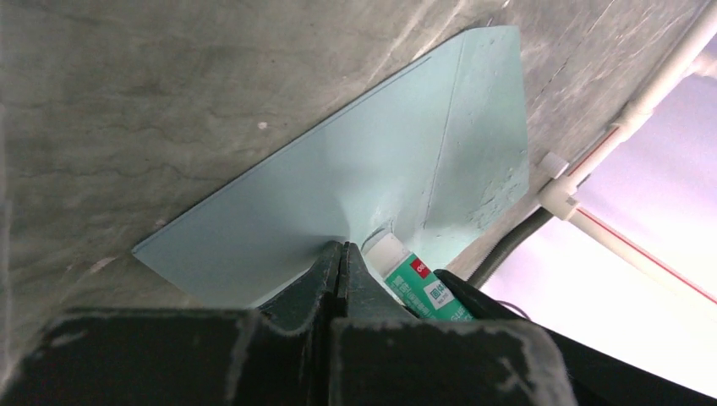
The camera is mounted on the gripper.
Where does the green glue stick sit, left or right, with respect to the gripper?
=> right
